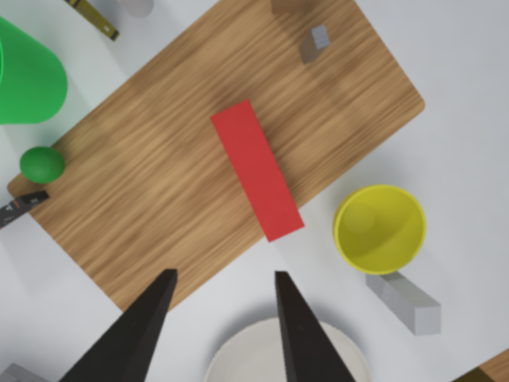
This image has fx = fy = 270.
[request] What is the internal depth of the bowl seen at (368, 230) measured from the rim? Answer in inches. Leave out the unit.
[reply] 1.9
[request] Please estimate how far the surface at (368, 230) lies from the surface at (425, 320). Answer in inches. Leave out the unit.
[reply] 4.1
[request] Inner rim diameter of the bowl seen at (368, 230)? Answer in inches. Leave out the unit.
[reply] 3.5
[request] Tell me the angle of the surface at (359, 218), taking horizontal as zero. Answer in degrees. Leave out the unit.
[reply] 0
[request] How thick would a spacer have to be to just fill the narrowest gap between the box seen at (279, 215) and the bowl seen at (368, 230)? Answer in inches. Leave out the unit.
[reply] 1.2
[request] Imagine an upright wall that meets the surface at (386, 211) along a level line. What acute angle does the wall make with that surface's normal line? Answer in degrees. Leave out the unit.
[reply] 50
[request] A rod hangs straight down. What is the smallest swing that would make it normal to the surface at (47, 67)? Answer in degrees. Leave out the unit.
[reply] 85
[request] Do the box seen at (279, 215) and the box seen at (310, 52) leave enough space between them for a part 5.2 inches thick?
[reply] no
